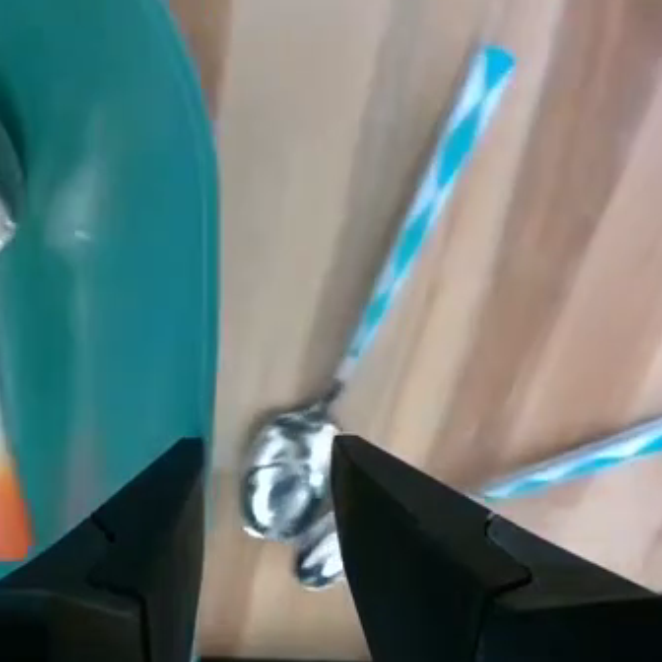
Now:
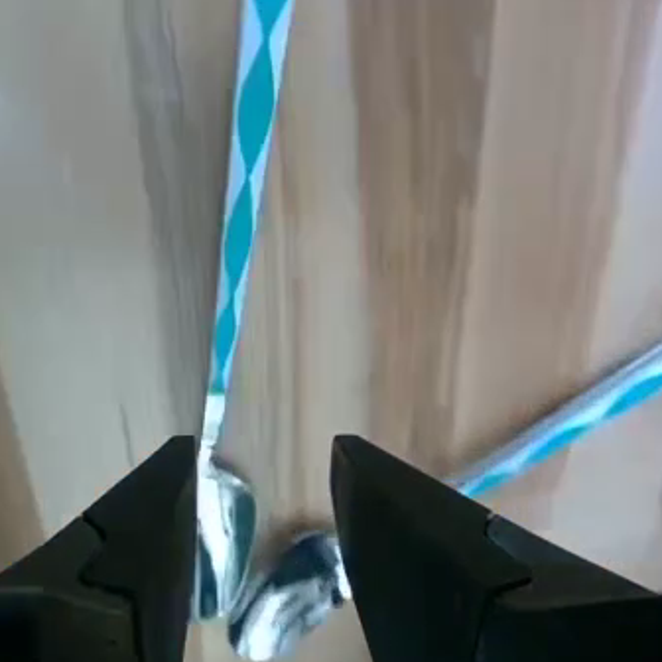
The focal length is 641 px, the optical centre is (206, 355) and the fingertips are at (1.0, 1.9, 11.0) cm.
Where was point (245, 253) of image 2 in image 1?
[410, 256]
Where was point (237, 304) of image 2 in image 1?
[393, 292]
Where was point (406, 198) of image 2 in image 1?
[534, 242]
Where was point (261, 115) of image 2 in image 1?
[457, 155]
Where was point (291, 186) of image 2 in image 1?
[457, 215]
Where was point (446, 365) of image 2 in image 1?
[520, 382]
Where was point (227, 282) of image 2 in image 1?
[392, 274]
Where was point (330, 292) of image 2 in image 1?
[458, 301]
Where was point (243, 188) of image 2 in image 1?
[427, 205]
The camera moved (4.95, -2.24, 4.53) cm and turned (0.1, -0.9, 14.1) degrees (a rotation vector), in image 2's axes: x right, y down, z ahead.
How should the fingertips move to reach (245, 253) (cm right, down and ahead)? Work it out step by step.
Same point in image 1: (410, 256)
Lens distortion: small
With the camera's turn undone = (410, 256) rotated by (-0.1, 0.9, -14.1) degrees = (391, 209)
Shift in x = 391 - 245 = 146 px
Pixels from centre = 391 - 206 = 185 px
Depth = (focal length * move right - pixels from centre * move ahead) / shift = (641 * 4.95 - 185 * 4.53) / 146 = (3172.95 - 838.05) / 146 = 2334.9 / 146 = 16.0 cm
Right of the camera = (x - centre x) * depth / focal length = (245 - 206) * 16.0 / 641 = 1.0 cm
Down from the camera = (y - centre y) * depth / focal length = (253 - 355) * 16.0 / 641 = -2.5 cm
From the fingertips = (right, down, depth) - fingertips = (1.0, -2.5, 16.0) - (1.0, 1.9, 11.0) = (0.0, -4.4, 5.0) cm
Would closing now pinch that exact spot? no
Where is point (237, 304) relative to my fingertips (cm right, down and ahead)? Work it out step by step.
Same point in image 1: (393, 292)
Lens distortion: small
With the camera's turn undone = (393, 292) rotated by (-0.1, 0.9, -14.1) degrees = (383, 248)
Shift in x = 383 - 237 = 146 px
Pixels from centre = 383 - 206 = 177 px
Depth = (focal length * move right - pixels from centre * move ahead) / shift = (641 * 4.95 - 177 * 4.53) / 146 = (3172.95 - 801.81) / 146 = 2371.14 / 146 = 16.2 cm
Right of the camera = (x - centre x) * depth / focal length = (237 - 206) * 16.2 / 641 = 0.8 cm
Down from the camera = (y - centre y) * depth / focal length = (304 - 355) * 16.2 / 641 = -1.3 cm
From the fingertips = (right, down, depth) - fingertips = (0.8, -1.3, 16.2) - (1.0, 1.9, 11.0) = (-0.2, -3.2, 5.2) cm
Would closing now pinch that exact spot? no
